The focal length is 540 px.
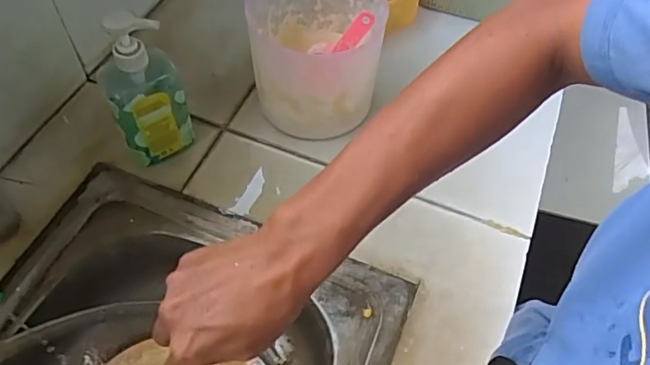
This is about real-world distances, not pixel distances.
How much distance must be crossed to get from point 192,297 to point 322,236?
93mm

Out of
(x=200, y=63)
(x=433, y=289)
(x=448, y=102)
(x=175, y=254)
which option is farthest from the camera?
(x=200, y=63)

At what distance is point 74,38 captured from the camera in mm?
688

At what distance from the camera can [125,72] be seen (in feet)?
1.847

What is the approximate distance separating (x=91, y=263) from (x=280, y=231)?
1.170 feet

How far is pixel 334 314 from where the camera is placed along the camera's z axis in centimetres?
57.3

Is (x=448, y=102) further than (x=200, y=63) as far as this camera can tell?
No

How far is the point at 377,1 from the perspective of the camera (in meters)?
0.646

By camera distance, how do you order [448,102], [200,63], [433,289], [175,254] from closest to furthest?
[448,102] → [433,289] → [175,254] → [200,63]

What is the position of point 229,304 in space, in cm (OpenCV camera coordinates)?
(-6.0, 7.7, 34.3)

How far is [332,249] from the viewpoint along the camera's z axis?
348mm

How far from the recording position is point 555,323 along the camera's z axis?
0.378m

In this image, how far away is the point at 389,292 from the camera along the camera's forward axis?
58.1 centimetres

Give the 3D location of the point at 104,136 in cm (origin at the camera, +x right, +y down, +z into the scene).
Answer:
(-27.4, -5.7, 67.8)

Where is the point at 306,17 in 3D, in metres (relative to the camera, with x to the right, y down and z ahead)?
(-0.024, -0.217, 0.712)

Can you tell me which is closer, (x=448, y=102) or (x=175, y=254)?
(x=448, y=102)

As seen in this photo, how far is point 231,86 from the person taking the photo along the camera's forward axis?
0.752 meters

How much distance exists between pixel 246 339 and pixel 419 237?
31.0cm

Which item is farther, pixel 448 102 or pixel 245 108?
pixel 245 108

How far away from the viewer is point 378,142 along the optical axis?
1.164 feet

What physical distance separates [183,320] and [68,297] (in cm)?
32.9

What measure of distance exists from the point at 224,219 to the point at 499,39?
1.259ft

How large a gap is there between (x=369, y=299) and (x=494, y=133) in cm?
27.1
